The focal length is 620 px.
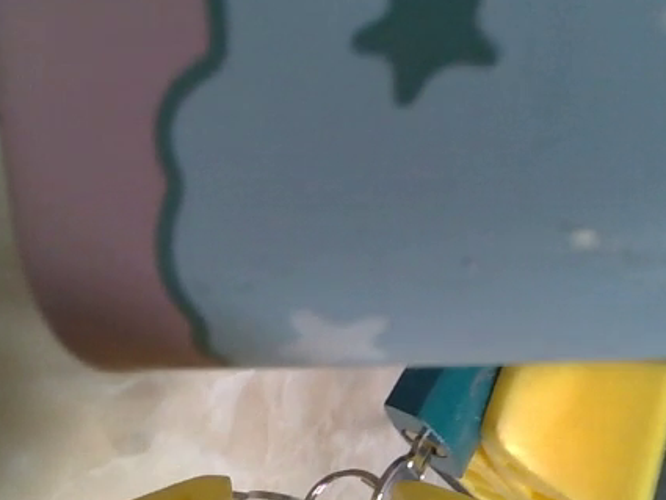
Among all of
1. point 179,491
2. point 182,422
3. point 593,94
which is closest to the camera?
point 593,94

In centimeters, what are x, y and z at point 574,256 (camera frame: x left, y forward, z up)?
(-2.0, 5.2, -0.1)

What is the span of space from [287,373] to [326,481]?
4.3cm

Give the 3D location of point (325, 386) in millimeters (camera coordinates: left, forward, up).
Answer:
(3, 207, -46)

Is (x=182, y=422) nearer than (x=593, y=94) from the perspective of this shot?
No

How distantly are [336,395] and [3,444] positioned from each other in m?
0.139

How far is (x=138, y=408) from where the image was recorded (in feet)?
0.388

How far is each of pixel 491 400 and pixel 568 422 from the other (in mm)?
13

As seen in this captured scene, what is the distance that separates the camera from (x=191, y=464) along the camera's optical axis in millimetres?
135

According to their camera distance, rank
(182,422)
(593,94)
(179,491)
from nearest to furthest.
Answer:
(593,94), (179,491), (182,422)

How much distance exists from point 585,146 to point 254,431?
134 mm

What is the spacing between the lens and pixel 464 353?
0.060 metres

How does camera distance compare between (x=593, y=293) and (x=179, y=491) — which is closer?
(x=593, y=293)

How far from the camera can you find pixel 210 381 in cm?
14.2

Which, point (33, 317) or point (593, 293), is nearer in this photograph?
point (593, 293)

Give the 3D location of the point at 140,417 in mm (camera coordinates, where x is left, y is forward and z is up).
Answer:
(38, 119, -33)

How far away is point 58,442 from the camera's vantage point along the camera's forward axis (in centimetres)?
9.9

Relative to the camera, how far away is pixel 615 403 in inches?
4.03

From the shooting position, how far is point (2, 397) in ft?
0.293

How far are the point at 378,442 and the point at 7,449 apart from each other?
0.632 feet

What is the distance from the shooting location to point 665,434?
10.5 cm

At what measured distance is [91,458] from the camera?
4.18 inches

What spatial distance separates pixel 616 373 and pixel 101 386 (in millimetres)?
89
